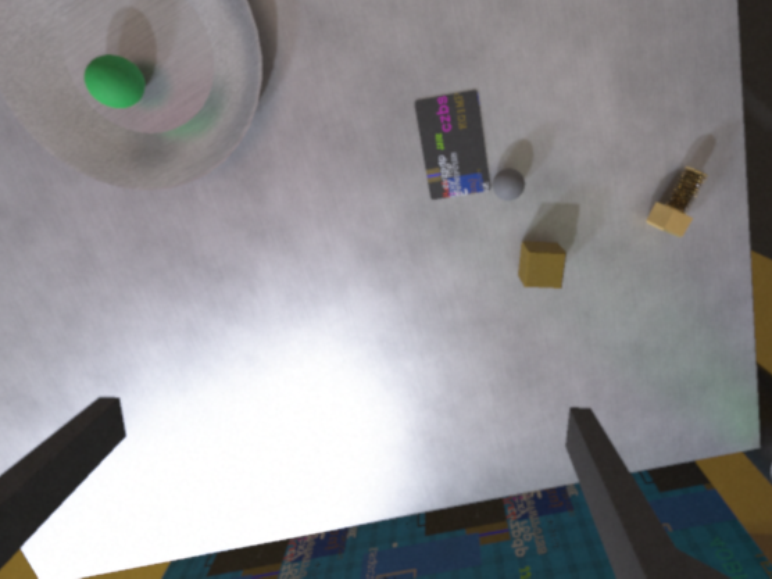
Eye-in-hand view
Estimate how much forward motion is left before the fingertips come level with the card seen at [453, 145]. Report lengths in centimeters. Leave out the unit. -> 31.6
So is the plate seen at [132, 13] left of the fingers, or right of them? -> left
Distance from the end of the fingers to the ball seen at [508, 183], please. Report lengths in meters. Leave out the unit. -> 0.302
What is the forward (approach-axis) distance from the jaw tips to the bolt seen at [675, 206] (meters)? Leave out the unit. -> 0.298
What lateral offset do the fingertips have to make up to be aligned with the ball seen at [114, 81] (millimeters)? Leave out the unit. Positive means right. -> -217
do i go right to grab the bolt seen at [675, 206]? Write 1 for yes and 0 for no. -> 1
